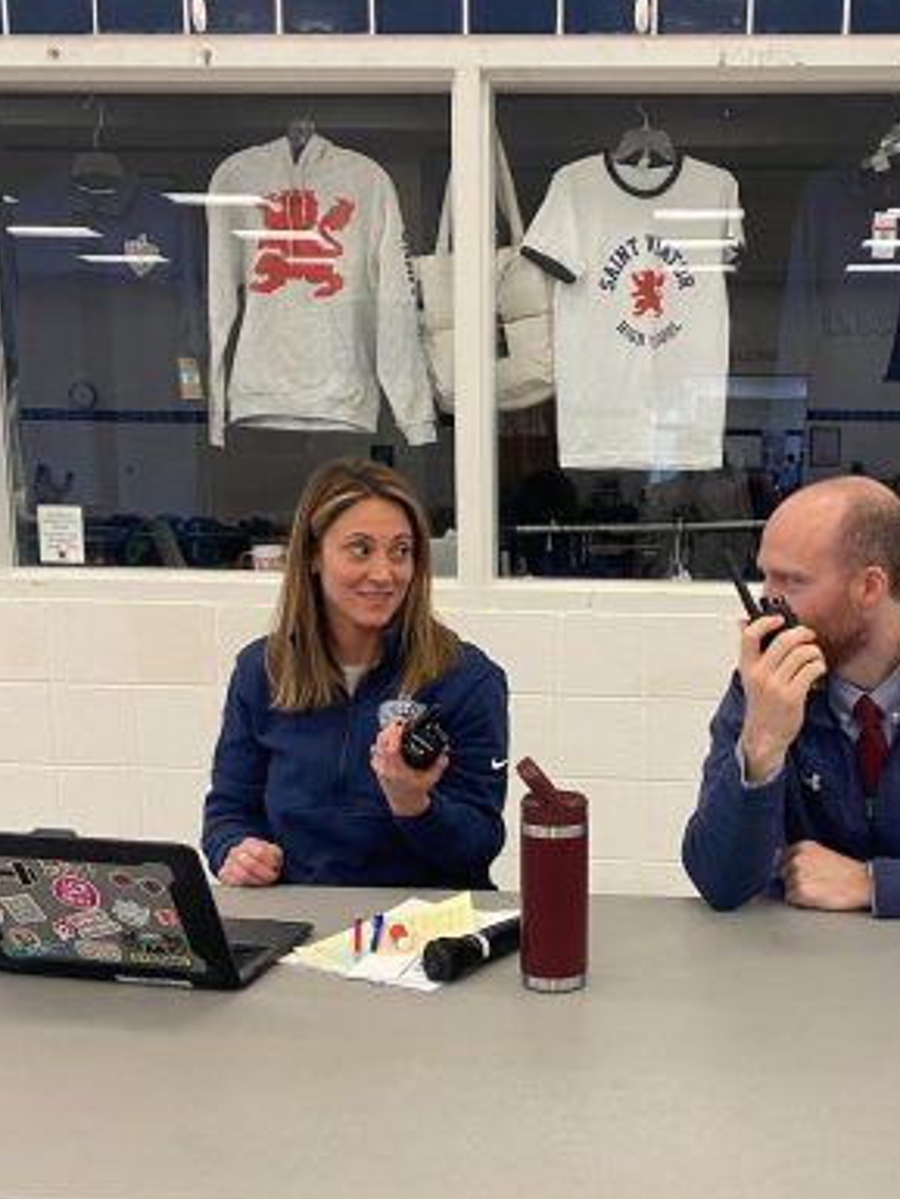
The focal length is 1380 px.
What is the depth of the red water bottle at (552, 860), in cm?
143.2
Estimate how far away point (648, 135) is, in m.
3.08
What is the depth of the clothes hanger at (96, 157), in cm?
322.3
